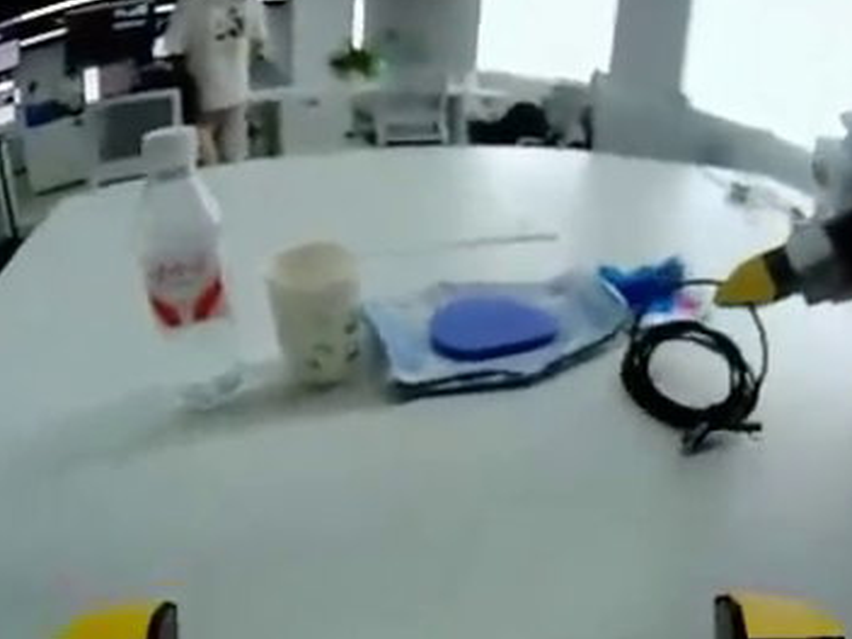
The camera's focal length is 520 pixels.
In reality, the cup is 6 cm wide.
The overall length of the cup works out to 10 cm.
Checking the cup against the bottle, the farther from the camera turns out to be the cup.
